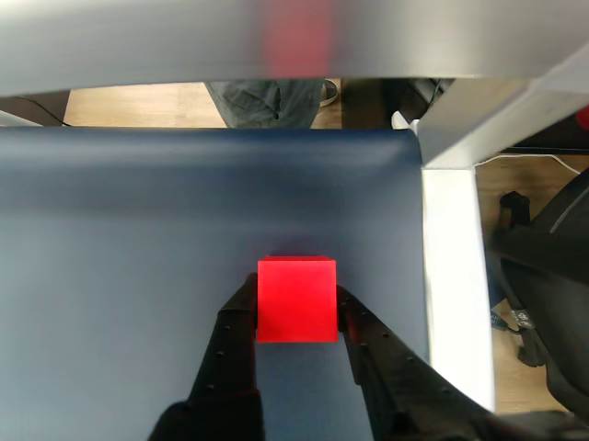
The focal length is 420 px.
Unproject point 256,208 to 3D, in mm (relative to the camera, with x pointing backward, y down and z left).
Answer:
(-197, 0, 14)

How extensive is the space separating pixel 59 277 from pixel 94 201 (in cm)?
4.5

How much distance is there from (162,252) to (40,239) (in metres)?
0.076

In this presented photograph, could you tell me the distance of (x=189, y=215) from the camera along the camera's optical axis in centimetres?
19.8

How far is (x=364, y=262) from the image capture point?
190mm

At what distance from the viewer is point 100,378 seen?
181 mm

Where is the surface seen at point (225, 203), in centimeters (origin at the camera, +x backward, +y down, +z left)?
(-19.8, -0.2, 2.9)

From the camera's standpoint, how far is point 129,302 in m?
0.189

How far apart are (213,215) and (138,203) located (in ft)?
0.130

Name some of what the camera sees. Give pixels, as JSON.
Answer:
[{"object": "black chair", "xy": [552, 275]}, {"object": "red cube", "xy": [294, 298]}]

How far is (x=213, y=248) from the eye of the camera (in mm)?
194

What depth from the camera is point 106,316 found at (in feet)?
0.616

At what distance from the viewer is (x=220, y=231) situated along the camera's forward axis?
0.642 ft

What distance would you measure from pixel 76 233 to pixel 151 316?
2.37 inches

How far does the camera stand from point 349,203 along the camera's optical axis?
196mm
